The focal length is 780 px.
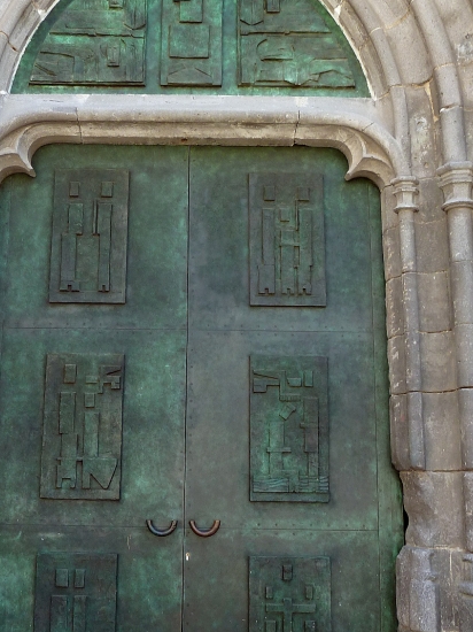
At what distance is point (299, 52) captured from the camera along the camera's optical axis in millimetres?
4457

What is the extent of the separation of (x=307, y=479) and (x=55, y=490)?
4.19 ft

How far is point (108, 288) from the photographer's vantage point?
4128 millimetres

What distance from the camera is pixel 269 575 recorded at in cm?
392

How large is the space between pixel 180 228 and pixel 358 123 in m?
1.11

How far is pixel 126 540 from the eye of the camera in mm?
3924

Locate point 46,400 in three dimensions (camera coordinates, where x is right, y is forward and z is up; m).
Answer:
(-0.98, 4.00, -0.44)

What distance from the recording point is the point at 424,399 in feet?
12.9

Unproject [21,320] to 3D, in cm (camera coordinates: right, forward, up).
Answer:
(-115, 411, -2)

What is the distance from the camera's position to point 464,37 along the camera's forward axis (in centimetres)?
412

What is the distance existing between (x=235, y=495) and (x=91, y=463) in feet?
2.47

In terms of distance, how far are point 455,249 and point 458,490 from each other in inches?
45.6

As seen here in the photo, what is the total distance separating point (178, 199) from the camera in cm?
429

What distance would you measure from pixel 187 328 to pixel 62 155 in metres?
1.21

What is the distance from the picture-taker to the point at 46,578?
387cm

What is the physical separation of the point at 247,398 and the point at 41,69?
7.08ft

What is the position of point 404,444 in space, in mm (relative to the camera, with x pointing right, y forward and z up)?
(826, 3921, -631)

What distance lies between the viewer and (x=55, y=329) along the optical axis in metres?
4.10
